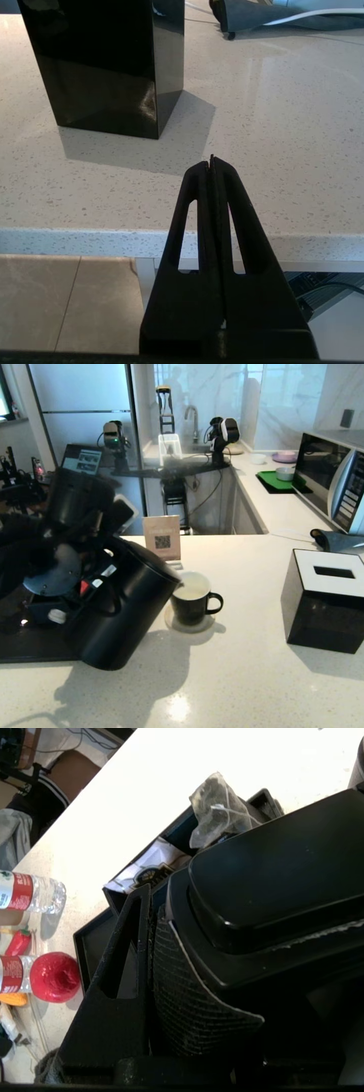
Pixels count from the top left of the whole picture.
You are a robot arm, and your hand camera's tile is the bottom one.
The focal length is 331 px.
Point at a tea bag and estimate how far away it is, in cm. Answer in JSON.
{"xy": [218, 809], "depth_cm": 23.8}
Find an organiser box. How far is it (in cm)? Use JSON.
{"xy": [155, 873], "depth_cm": 32.4}
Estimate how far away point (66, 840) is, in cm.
60.3
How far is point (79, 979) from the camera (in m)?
0.508
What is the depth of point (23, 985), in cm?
55.5
